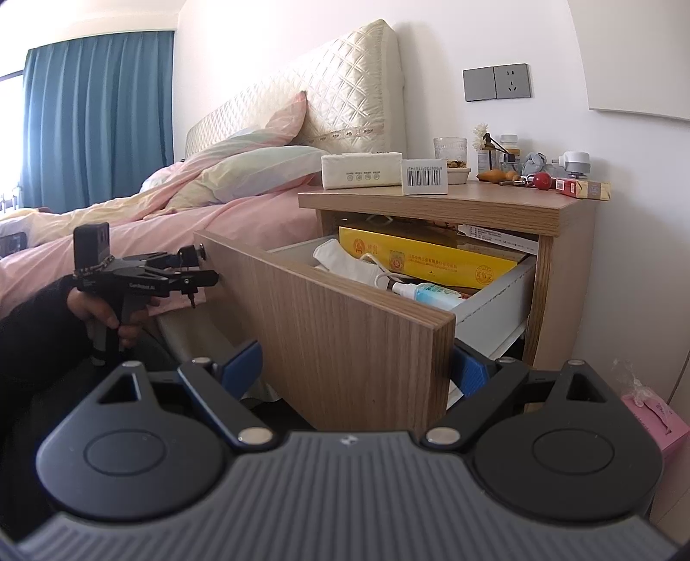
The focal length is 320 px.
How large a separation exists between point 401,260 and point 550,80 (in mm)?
547

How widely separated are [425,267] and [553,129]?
0.479 metres

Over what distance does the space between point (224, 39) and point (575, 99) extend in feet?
6.188

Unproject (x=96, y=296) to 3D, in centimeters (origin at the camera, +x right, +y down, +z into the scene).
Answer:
(-30.1, 3.6, 29.1)

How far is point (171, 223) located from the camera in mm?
489

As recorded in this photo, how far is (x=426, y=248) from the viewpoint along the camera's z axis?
383 mm

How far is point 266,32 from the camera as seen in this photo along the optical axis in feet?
3.801

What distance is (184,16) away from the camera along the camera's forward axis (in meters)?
2.006

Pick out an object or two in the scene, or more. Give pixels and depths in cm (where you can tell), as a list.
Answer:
- small blue bottle (431, 293): 34.4 cm
- cigarette pack (582, 187): 29.6 cm
- yellow box (427, 258): 38.7 cm
- white mask (349, 263): 43.5 cm
- red ball (544, 179): 41.3 cm
- pink tissue pack (655, 418)

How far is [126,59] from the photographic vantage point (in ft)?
6.483

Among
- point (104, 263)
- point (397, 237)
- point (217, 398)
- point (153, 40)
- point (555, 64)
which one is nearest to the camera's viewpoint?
point (217, 398)

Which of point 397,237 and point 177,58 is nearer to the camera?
point 397,237

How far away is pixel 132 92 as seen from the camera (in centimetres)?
213.5

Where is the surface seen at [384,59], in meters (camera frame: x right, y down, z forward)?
(0.087, -0.543, 0.715)

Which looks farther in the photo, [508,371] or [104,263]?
[104,263]

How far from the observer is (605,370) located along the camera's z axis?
55.3 centimetres

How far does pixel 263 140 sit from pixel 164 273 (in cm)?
60.9

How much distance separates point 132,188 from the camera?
7.803 ft
